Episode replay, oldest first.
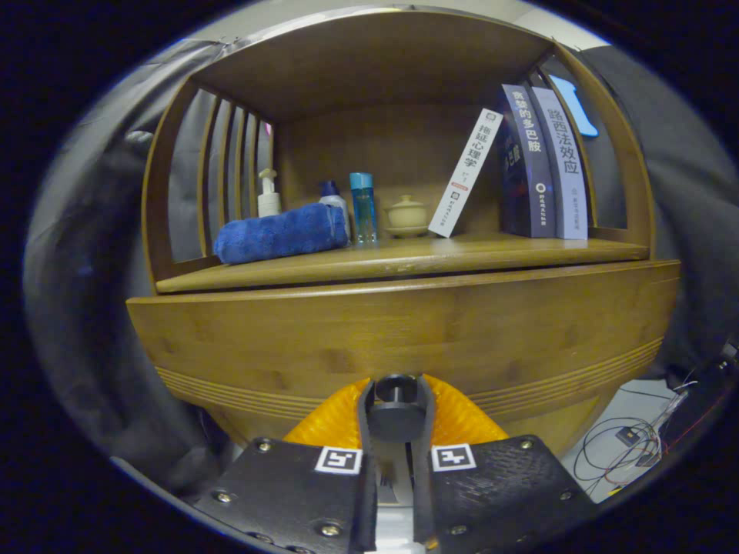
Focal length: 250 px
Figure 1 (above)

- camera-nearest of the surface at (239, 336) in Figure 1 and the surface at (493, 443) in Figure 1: surface at (493, 443) in Figure 1
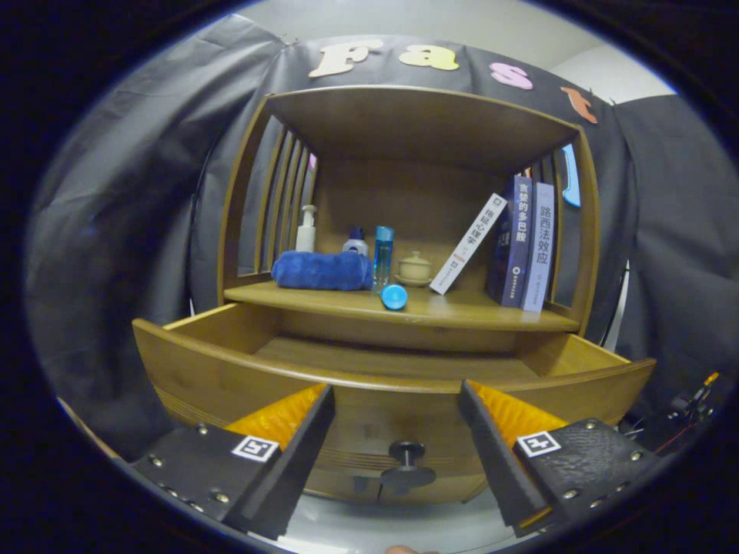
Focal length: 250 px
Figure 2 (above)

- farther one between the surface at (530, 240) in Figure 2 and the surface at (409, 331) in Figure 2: surface at (409, 331) in Figure 2
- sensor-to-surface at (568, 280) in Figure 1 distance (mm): 135
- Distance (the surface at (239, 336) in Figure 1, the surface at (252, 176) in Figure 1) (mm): 390
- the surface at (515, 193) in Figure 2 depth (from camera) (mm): 365
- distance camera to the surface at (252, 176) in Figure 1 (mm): 417
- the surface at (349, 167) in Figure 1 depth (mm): 489
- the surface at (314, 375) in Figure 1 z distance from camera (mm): 169
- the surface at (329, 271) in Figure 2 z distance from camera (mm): 401
